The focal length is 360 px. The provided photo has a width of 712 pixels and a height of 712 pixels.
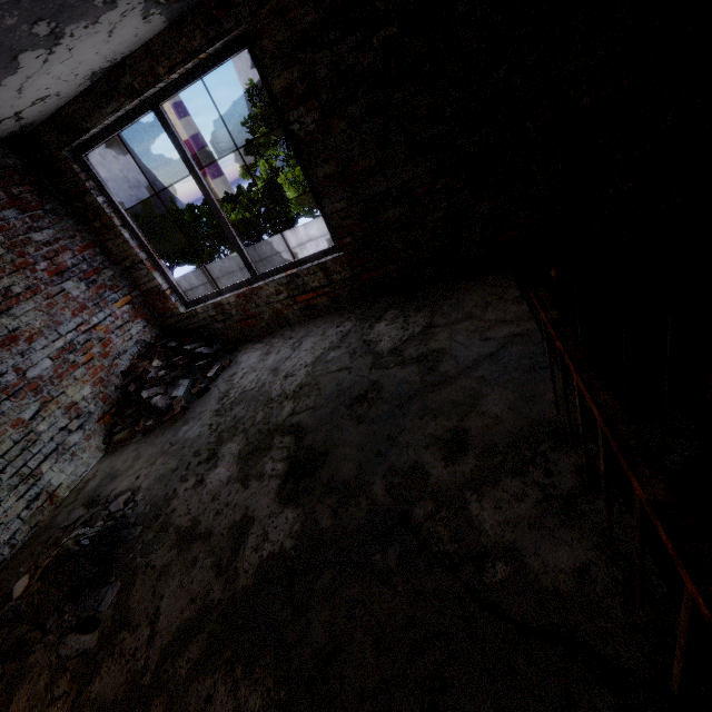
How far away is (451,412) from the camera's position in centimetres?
247

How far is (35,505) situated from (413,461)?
372cm

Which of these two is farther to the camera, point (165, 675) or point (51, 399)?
point (51, 399)

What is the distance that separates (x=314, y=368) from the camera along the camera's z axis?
3740 mm

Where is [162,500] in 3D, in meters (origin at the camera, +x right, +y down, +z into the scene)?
(-1.61, 1.20, 2.96)

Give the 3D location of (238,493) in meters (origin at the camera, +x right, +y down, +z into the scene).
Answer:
(-0.88, 1.03, 2.66)

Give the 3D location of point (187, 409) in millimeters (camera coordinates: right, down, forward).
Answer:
(-1966, 629, 4152)

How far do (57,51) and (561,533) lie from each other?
4805 millimetres

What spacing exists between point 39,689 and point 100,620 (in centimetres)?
37

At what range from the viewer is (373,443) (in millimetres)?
2523

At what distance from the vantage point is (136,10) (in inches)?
111

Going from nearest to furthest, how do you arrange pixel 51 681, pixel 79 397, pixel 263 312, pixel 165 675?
1. pixel 165 675
2. pixel 51 681
3. pixel 79 397
4. pixel 263 312

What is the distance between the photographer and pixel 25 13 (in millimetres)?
2312

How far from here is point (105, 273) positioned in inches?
183

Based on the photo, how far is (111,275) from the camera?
4.71 metres

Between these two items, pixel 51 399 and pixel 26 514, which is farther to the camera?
pixel 51 399

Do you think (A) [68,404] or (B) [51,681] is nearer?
(B) [51,681]

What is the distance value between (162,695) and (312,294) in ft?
12.5

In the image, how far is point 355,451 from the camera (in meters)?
2.53

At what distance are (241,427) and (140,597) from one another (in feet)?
4.72

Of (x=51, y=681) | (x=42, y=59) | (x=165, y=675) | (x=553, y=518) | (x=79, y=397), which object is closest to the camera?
(x=553, y=518)

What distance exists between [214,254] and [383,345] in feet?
89.2

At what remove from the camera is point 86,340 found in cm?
421
